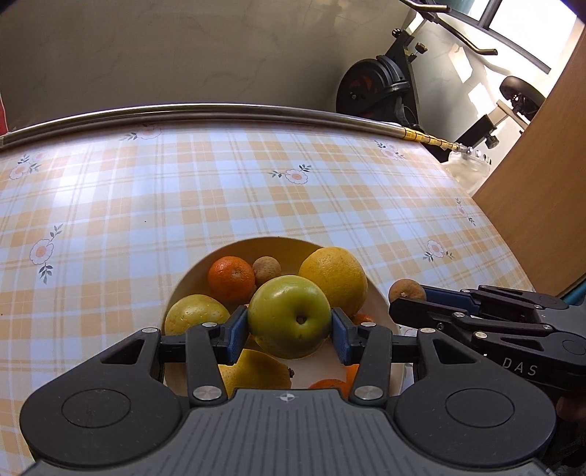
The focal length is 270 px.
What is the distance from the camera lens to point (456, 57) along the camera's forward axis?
0.905m

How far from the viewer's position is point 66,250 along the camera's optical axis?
0.664ft

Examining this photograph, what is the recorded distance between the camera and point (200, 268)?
0.208 meters

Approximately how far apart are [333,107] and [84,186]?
63.58 inches

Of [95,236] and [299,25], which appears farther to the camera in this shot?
[299,25]

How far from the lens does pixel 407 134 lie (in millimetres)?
546

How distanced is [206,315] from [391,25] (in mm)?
1769

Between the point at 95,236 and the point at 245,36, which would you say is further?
the point at 245,36

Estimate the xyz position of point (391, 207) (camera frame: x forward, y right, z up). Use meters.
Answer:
(0.372, 0.148, 0.058)

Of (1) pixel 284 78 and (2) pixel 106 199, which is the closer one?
(2) pixel 106 199

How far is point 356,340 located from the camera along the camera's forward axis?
0.335 ft

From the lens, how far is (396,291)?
17.8 cm

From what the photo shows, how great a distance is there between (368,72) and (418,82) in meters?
0.304

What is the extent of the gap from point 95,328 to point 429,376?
22.7cm

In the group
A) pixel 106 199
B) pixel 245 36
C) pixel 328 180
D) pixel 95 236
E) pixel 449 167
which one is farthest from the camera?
pixel 245 36

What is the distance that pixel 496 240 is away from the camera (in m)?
0.424

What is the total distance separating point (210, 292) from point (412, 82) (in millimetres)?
1192

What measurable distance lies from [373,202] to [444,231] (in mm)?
132

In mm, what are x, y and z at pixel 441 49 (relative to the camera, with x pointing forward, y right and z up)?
(958, 781, 1012)

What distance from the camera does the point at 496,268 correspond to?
0.368 metres

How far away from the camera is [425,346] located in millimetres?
80

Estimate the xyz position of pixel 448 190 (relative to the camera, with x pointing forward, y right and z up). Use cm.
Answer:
(47.1, 31.9, 11.5)

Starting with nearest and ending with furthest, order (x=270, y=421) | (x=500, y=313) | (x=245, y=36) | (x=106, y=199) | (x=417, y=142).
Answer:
(x=270, y=421), (x=500, y=313), (x=106, y=199), (x=417, y=142), (x=245, y=36)
